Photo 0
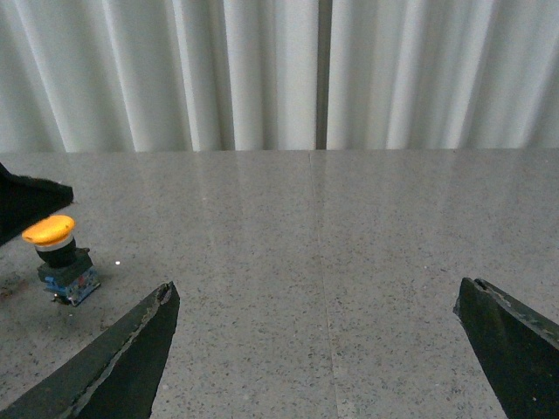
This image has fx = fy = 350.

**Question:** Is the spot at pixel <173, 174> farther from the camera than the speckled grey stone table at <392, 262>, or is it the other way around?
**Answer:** spot at pixel <173, 174>

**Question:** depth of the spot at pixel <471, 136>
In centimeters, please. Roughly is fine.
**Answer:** 68

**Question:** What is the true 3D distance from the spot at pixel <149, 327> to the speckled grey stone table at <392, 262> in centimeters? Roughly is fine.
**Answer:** 32

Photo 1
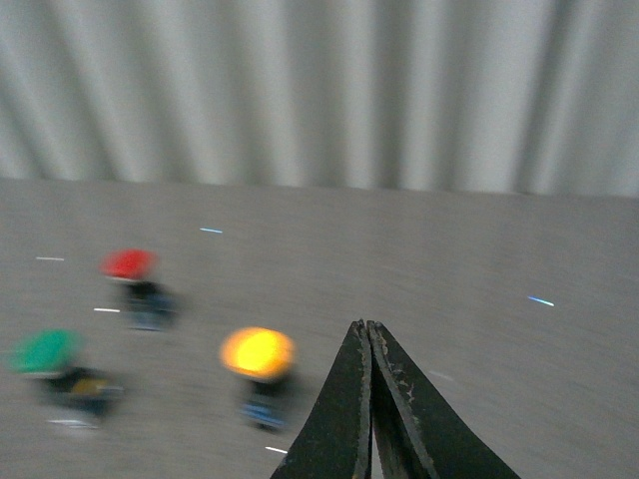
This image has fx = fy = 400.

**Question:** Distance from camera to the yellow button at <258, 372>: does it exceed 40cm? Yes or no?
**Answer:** No.

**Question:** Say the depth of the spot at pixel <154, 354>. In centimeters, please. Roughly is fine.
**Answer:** 37

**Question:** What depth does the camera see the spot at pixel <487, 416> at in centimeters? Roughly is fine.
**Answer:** 30

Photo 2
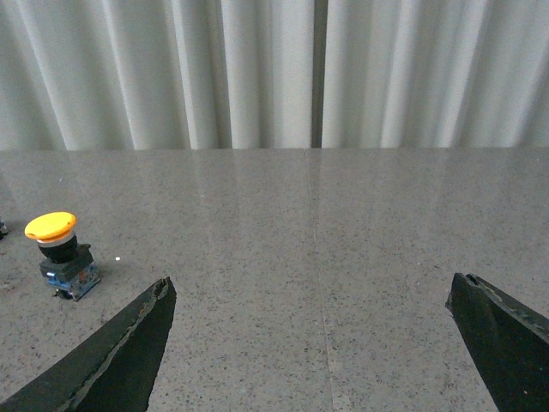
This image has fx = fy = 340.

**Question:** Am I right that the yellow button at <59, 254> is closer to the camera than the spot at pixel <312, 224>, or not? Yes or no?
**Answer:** Yes.

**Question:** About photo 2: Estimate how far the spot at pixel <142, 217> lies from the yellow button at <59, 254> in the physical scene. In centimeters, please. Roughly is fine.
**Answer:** 16

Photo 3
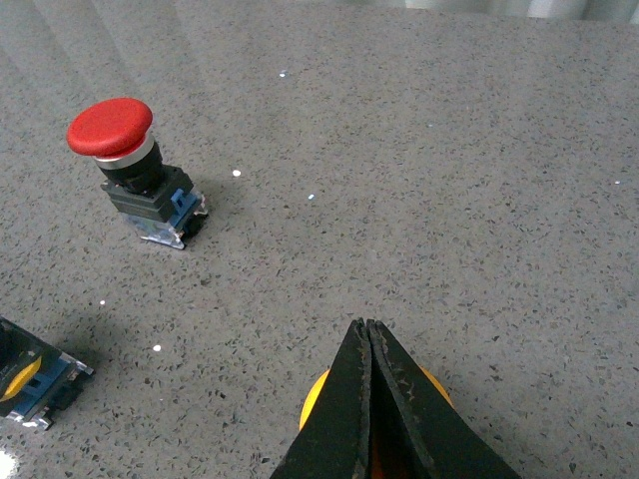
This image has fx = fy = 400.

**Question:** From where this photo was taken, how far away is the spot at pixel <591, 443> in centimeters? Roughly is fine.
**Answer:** 15

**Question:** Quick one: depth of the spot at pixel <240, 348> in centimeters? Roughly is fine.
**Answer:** 19

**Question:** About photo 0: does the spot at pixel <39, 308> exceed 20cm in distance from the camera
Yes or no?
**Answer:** Yes.

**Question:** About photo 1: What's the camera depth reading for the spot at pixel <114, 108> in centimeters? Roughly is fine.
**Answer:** 61

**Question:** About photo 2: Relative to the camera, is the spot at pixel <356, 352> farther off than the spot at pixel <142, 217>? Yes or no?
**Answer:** No.

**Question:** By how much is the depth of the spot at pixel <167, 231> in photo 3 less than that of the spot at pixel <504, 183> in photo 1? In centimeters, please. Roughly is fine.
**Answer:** 37

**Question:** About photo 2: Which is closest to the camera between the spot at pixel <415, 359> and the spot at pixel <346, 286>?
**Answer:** spot at pixel <415, 359>

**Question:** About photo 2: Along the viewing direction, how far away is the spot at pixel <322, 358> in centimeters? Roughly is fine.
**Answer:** 26

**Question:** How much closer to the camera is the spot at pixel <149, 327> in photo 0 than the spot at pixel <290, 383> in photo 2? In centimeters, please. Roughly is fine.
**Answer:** 17

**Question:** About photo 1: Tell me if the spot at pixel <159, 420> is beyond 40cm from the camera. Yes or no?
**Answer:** No.

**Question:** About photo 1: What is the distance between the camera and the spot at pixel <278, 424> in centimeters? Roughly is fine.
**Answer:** 30

